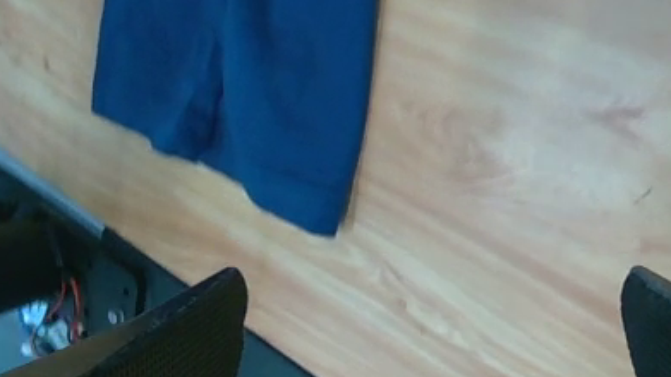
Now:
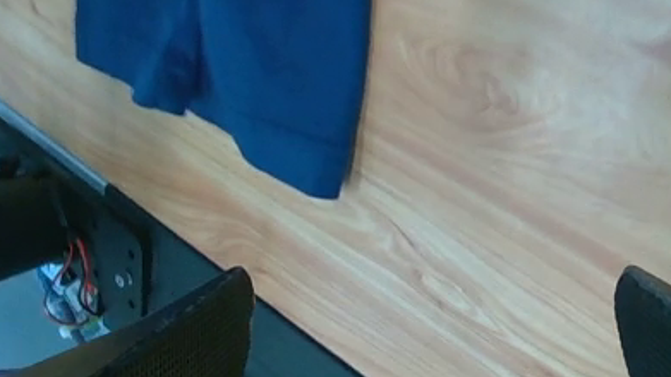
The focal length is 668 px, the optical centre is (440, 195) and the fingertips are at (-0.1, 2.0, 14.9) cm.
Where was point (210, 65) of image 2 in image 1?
[227, 122]
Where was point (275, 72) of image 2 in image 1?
[288, 128]
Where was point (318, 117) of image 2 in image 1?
[323, 166]
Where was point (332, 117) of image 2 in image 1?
[335, 166]
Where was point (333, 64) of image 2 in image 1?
[338, 123]
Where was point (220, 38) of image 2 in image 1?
[240, 99]
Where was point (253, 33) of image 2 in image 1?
[270, 96]
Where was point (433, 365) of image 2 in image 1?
out of view
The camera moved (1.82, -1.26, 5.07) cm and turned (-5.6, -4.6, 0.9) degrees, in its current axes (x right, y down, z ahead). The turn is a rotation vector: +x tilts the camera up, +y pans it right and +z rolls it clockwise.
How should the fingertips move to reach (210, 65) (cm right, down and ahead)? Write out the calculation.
Match in image 1: (227, 122)
Lens distortion: small
With the camera's turn undone = (227, 122) rotated by (5.6, 4.6, -0.9) degrees = (280, 60)
Parallax in x = 280 - 210 = 70 px
Pixels from centre = 280 - 440 = -160 px
Depth = (focal length * move right - pixels from centre * move ahead) / parallax = (668 * 1.82 - (-160) * 5.07) / 70 = (1215.76 - (-811.2)) / 70 = 2026.96 / 70 = 29.0 cm
Right of the camera = (x - centre x) * depth / focal length = (210 - 440) * 29.0 / 668 = -10.0 cm
Down from the camera = (y - centre y) * depth / focal length = (65 - 195) * 29.0 / 668 = -5.6 cm
From the fingertips = (right, down, depth) - fingertips = (-10.0, -5.6, 29.0) - (-0.1, 2.0, 14.9) = (-9.9, -7.6, 14.1) cm
Would closing now pinch that exact spot? no
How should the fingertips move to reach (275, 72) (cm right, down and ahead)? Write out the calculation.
Match in image 1: (288, 128)
Lens distortion: small
With the camera's turn undone = (288, 128) rotated by (5.6, 4.6, -0.9) degrees = (340, 65)
Parallax in x = 340 - 275 = 65 px
Pixels from centre = 340 - 440 = -100 px
Depth = (focal length * move right - pixels from centre * move ahead) / parallax = (668 * 1.82 - (-100) * 5.07) / 65 = (1215.76 - (-507)) / 65 = 1722.76 / 65 = 26.5 cm
Right of the camera = (x - centre x) * depth / focal length = (275 - 440) * 26.5 / 668 = -6.5 cm
Down from the camera = (y - centre y) * depth / focal length = (72 - 195) * 26.5 / 668 = -4.9 cm
From the fingertips = (right, down, depth) - fingertips = (-6.5, -4.9, 26.5) - (-0.1, 2.0, 14.9) = (-6.4, -6.9, 11.6) cm
Would closing now pinch that exact spot? no
